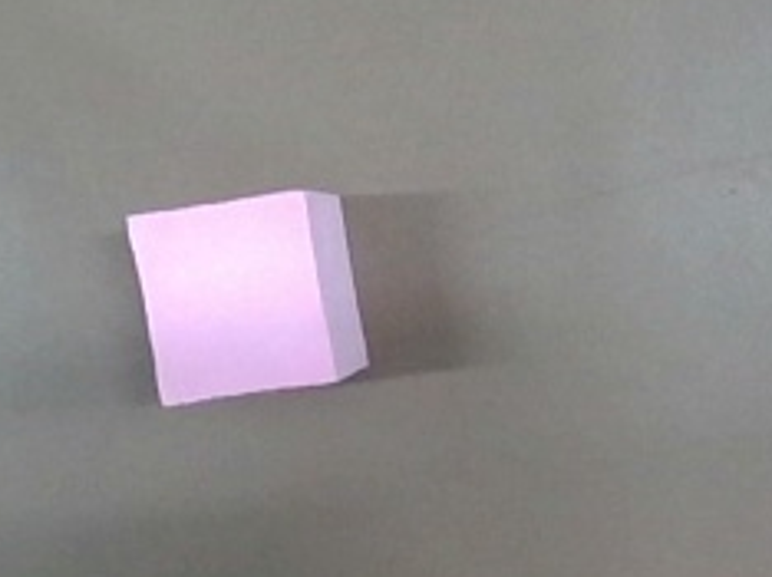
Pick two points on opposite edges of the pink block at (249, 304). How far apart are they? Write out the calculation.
Physical span ≈ 6.1 cm
Edges: (233, 202), (264, 391)
Span in pixels = √((264 - 233)² + (391 - 202)²) = 192 px
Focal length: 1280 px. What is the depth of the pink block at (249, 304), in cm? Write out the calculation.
Distance from the camera = focal length × physical span / span in pixels = 1280 × 6.1 / 192 = 40.7 cm
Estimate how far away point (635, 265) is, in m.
0.462
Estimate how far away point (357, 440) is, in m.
0.474
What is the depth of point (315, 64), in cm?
45.7
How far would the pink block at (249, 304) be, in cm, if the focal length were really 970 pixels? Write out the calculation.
Distance from the camera = focal length × physical span / span in pixels = 970 × 6.1 / 192 = 30.8 cm
